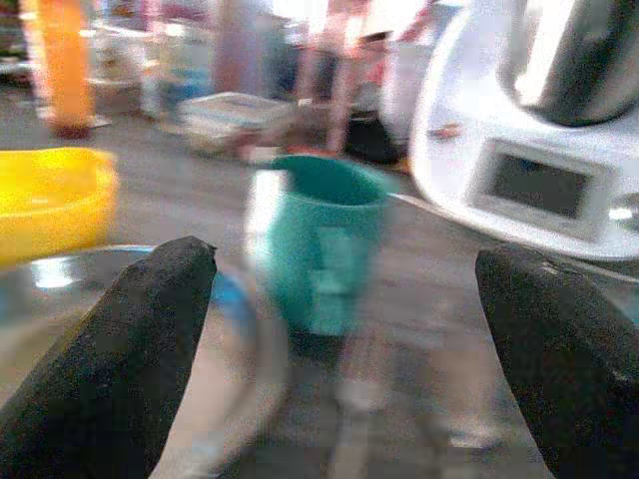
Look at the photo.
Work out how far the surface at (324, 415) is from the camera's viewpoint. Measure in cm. Its depth is about 20.2cm.
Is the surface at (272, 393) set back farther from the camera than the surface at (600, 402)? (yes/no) yes
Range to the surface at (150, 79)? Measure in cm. I'd say 59.2cm.
